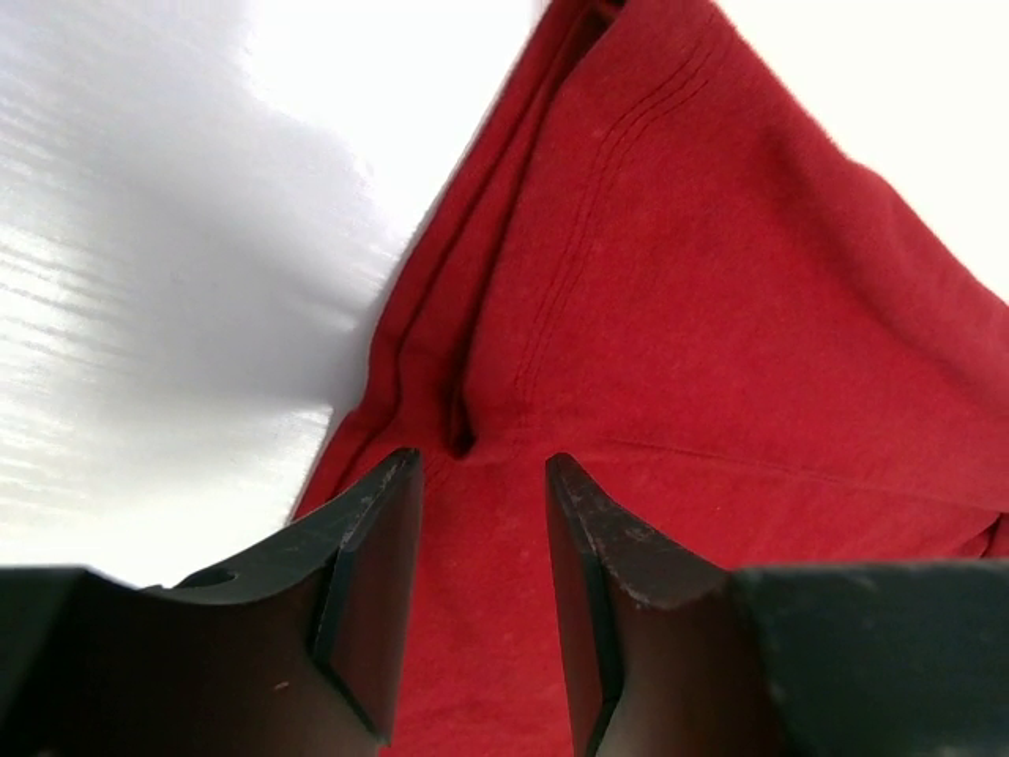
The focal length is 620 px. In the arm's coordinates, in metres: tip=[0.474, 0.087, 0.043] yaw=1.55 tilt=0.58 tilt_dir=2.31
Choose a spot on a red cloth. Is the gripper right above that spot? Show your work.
Red cloth: at (656, 284)
Where the gripper would land: (461, 425)
Error right in the image ≈ 0.057 m
Error up in the image ≈ 0.030 m
Image right, in the arm's axes = (cos(yaw), sin(yaw)) = (cos(1.55), sin(1.55)) = (0.021, 1.000)
Image up, in the arm's axes = (-sin(yaw), cos(yaw)) = (-1.000, 0.021)
Move = error right * image right + error up * image up = 0.057 * (0.021, 1.000) + 0.030 * (-1.000, 0.021) = (-0.029, 0.058) m
New position = tip + move = (0.474, 0.087) + (-0.029, 0.058) = (0.445, 0.145) m
Length of the move = sqrt((-0.029)^2 + 0.058^2) = 0.065 m
Lined up (within 0.02 m)? 0.065 >= 0.02, so no
